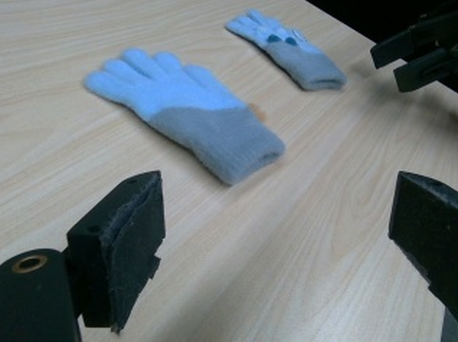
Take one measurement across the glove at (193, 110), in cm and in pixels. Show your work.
Real size: about 13.1 cm
Opposite edges: (117, 59), (270, 162)
Size in the image = sqrt((270 - 117)^2 + (162 - 59)^2) = 184 px
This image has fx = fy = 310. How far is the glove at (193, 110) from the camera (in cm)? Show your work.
Distance from the camera = focal length * real size / size in the image = 310 * 13.1 / 184 = 22.1 cm
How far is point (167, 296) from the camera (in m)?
0.137
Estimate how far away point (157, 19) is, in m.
0.287
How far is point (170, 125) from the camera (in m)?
0.186
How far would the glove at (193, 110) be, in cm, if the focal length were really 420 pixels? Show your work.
Distance from the camera = focal length * real size / size in the image = 420 * 13.1 / 184 = 29.9 cm
